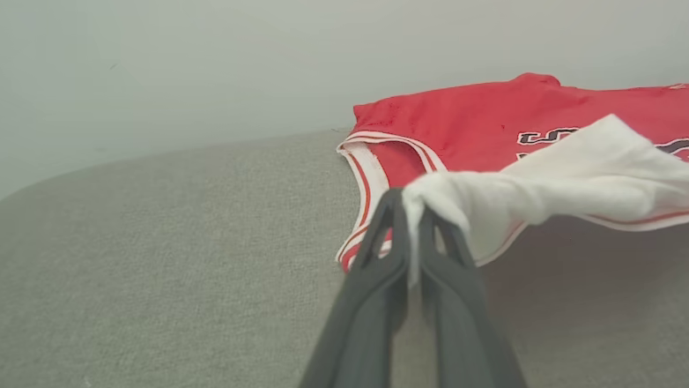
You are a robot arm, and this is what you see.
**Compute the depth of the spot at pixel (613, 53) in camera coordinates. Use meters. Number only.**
0.562

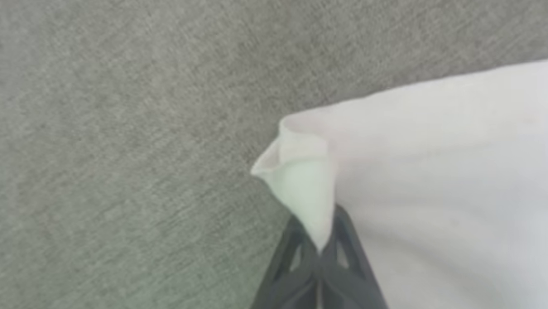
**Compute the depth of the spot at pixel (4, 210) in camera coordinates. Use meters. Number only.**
0.129

